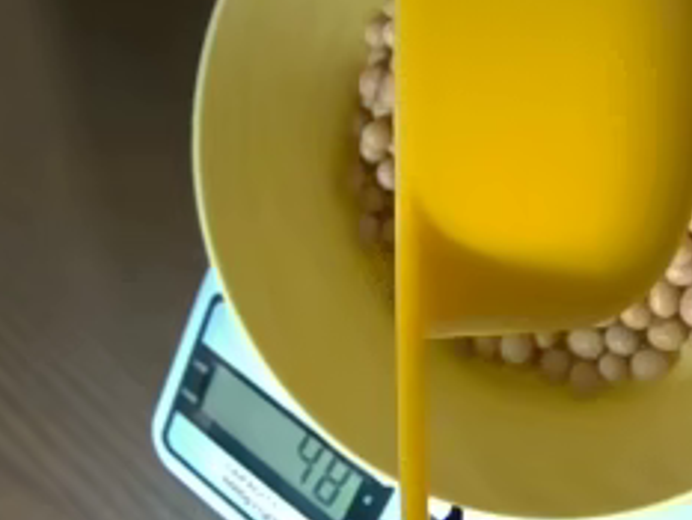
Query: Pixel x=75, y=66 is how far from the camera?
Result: 303 mm
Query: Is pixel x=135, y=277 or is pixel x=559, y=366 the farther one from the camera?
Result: pixel x=135, y=277
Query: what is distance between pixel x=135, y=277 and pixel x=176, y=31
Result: 75 mm
